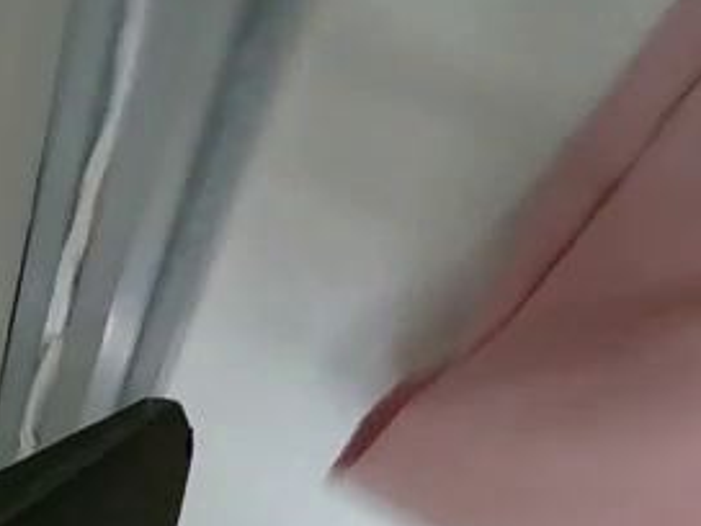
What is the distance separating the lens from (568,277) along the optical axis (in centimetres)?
22.0

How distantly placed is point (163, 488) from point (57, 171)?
192mm

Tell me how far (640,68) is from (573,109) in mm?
16

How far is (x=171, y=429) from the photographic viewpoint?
153 mm

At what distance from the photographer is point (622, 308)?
219mm

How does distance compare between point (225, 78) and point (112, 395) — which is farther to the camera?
point (112, 395)

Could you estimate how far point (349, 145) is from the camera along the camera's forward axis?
8.67 inches

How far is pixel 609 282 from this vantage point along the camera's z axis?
8.53 inches

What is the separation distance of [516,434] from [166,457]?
12.6 centimetres

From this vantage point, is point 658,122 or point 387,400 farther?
point 387,400

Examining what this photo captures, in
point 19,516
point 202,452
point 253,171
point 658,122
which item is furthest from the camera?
point 202,452

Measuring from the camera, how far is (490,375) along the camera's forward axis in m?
0.24

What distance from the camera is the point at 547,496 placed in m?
0.26

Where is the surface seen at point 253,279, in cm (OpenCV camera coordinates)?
(-2.3, 0.4, 25.4)

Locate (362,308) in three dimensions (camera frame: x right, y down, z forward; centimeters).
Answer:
(0.3, 1.1, 24.7)

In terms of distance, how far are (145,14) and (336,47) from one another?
0.08 m

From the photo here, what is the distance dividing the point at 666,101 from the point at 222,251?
114 mm

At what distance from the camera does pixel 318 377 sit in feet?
0.88

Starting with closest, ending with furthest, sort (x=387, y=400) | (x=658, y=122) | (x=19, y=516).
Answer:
(x=19, y=516) < (x=658, y=122) < (x=387, y=400)

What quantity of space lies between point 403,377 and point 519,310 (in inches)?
1.58

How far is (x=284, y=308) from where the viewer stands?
0.26 metres

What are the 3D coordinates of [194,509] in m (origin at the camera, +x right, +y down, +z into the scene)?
(-0.048, 0.077, 0.321)

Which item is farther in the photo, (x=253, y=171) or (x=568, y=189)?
(x=253, y=171)
